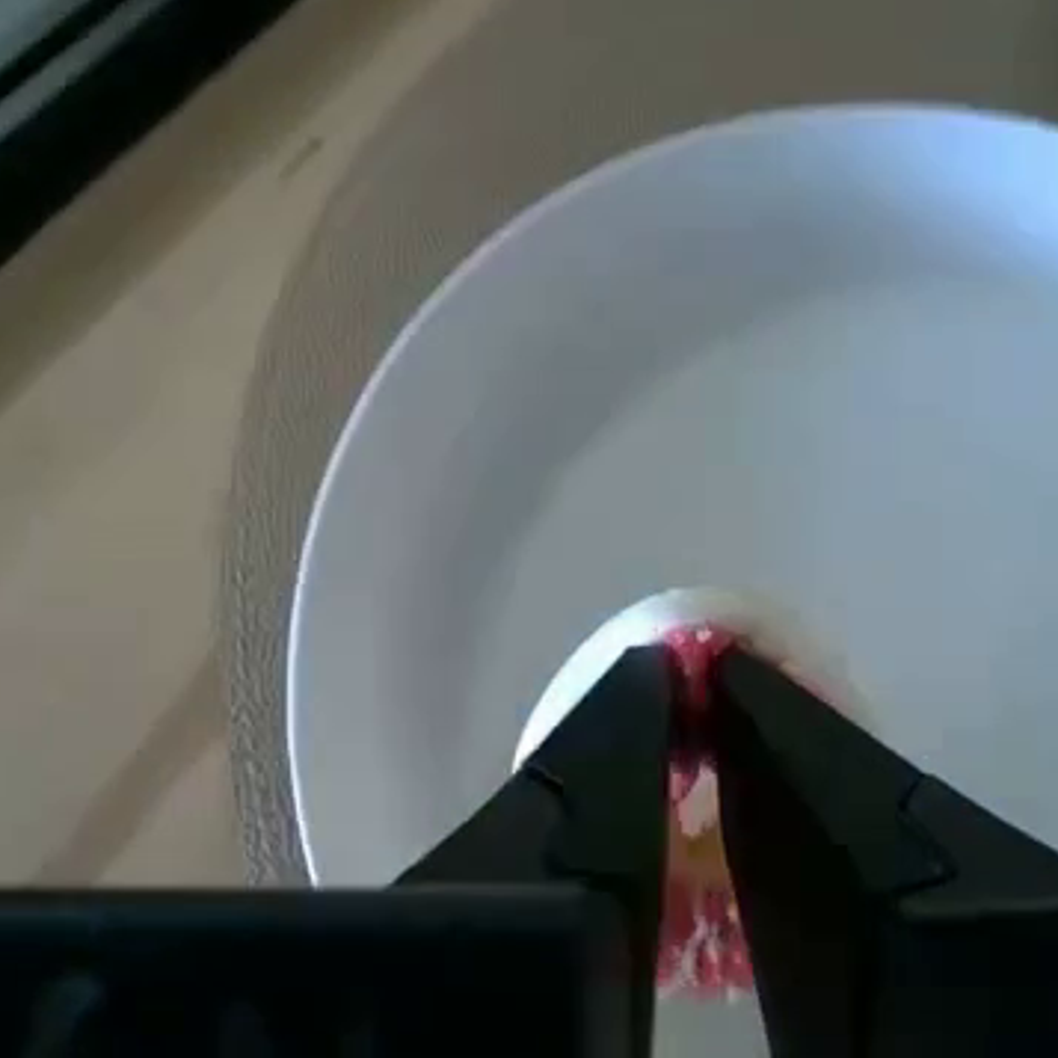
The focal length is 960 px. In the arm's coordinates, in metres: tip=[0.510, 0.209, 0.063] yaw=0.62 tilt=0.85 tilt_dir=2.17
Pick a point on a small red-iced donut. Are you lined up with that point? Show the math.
Small red-iced donut: pixel (694, 641)
Spot straight below the gripper: (675, 800)
Offset right in the picture: about -0.001 m
Offset up in the picture: about 0.007 m
Picture right, in the arm's axes = (cos(yaw), sin(yaw)) = (cos(0.62), sin(0.62)) = (0.814, 0.581)
Picture up, in the arm's axes = (-sin(yaw), cos(yaw)) = (-0.581, 0.814)
Move = offset right * picture right + offset up * picture up = -0.001 * (0.814, 0.581) + 0.007 * (-0.581, 0.814) = (-0.005, 0.005) m
Goal = tip + move = (0.510, 0.209) + (-0.005, 0.005) = (0.505, 0.214) m
Distance to move = sqrt((-0.005)^2 + 0.005^2) = 0.007 m
Lined up (within 0.02 m)? 0.007 < 0.02, so yes
